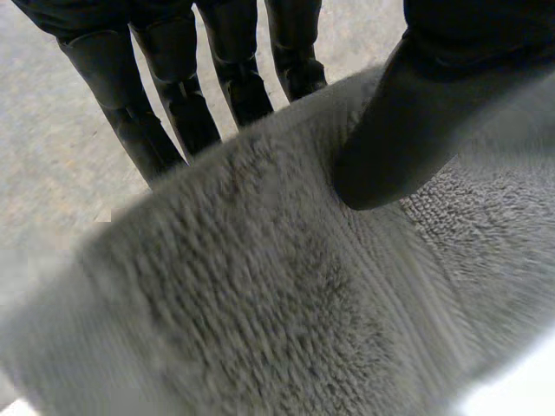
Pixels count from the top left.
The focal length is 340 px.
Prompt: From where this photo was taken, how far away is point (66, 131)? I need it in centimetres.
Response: 51.6 centimetres

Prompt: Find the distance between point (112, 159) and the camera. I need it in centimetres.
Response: 54.5 centimetres

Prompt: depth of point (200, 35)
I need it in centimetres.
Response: 60.6 centimetres

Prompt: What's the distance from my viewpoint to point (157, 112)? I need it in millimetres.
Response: 575 millimetres

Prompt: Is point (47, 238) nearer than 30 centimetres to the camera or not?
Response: no

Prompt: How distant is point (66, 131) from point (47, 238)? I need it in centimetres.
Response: 16.6 centimetres

